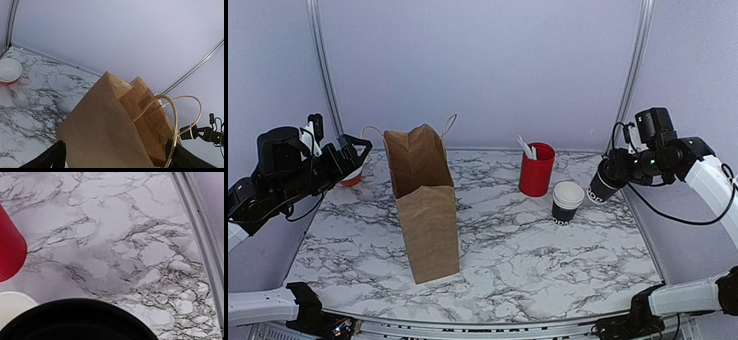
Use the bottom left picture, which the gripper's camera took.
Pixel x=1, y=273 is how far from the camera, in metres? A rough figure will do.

The depth is 0.35m.

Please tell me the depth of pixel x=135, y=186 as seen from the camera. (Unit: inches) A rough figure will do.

Pixel x=135, y=186 sits about 18in away.

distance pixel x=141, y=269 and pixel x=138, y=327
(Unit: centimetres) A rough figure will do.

roughly 29cm

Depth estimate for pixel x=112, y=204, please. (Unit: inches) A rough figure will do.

It's roughly 17in from the lens.

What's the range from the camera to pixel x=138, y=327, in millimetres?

Around 91mm.

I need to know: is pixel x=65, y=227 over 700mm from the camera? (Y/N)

N.

